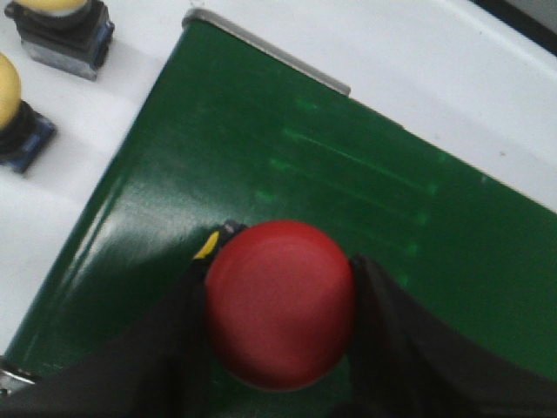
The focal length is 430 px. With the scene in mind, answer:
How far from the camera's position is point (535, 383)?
2.58 inches

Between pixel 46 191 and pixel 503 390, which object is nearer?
pixel 503 390

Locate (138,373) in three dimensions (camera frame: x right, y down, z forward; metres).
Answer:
(-0.022, 0.028, 0.067)

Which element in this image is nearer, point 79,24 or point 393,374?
point 393,374

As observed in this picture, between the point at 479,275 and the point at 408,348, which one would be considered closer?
the point at 408,348

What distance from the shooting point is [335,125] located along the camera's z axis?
0.195 m

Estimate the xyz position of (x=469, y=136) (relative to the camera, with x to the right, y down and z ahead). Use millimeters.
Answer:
(134, -38, 303)

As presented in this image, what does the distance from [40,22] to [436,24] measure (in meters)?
0.255

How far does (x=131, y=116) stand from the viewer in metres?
0.236

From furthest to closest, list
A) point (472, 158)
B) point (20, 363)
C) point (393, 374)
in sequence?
1. point (472, 158)
2. point (20, 363)
3. point (393, 374)

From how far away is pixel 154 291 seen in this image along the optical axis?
161 mm

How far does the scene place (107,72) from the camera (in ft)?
0.776

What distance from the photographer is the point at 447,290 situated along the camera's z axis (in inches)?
7.83

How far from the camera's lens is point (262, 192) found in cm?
18.0

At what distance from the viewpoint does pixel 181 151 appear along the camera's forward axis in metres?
0.173

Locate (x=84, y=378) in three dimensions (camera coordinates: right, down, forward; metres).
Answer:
(-0.030, 0.029, 0.066)

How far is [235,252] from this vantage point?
4.36 inches

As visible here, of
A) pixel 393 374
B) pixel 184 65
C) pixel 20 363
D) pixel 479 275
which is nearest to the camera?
pixel 393 374

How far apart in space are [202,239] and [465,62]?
0.809ft

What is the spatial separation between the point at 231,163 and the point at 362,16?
0.174 metres

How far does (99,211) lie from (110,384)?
10.9cm

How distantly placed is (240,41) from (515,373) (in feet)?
0.528

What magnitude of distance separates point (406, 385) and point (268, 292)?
0.040 m
